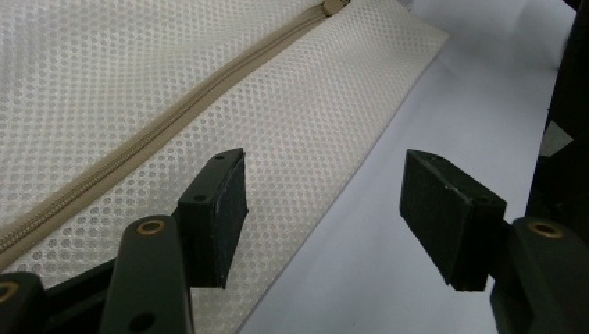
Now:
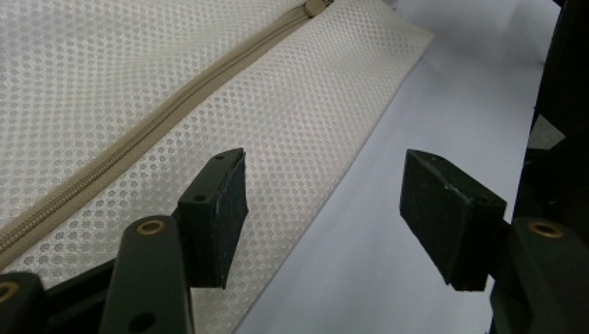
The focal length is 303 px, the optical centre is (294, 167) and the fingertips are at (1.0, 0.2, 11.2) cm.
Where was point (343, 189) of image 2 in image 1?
[352, 190]
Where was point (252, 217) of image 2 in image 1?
[257, 219]
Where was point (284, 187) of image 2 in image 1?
[291, 186]
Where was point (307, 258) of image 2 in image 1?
[312, 260]
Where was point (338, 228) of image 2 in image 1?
[344, 229]
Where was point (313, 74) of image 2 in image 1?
[330, 69]
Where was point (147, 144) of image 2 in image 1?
[159, 142]
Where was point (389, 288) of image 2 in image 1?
[394, 289]
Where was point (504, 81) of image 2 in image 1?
[516, 83]
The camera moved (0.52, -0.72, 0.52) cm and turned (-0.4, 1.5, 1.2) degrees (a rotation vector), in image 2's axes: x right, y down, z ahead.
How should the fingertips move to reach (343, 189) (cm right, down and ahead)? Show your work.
Match in image 1: (352, 190)
Lens distortion: small
With the camera's turn undone = (352, 190) rotated by (0.4, -1.5, -1.2) degrees = (344, 187)
Disparity in y = 187 - 189 = -2 px, too small to triangulate
Depth by eye ≈ 16.2 cm
Right of the camera = (x - centre x) × depth / focal length = (343 - 294) × 16.2 / 303 = 2.6 cm
Down from the camera = (y - centre y) × depth / focal length = (189 - 167) × 16.2 / 303 = 1.2 cm
Offset = (right, down, depth) - fingertips = (2.6, 1.2, 16.2) - (1.0, 0.2, 11.2) = (1.6, 1.0, 5.0) cm
Between the fingers? no
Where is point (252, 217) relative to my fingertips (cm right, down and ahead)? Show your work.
Match in image 1: (257, 219)
Lens distortion: small
With the camera's turn undone = (257, 219) rotated by (0.4, -1.5, -1.2) degrees = (250, 218)
Disparity in x = 250 - 252 = -2 px, too small to triangulate
Depth by eye ≈ 13.8 cm
Right of the camera = (x - centre x) × depth / focal length = (252 - 294) × 13.8 / 303 = -1.9 cm
Down from the camera = (y - centre y) × depth / focal length = (217 - 167) × 13.8 / 303 = 2.3 cm
Offset = (right, down, depth) - fingertips = (-1.9, 2.3, 13.8) - (1.0, 0.2, 11.2) = (-2.9, 2.1, 2.6) cm
Between the fingers? no
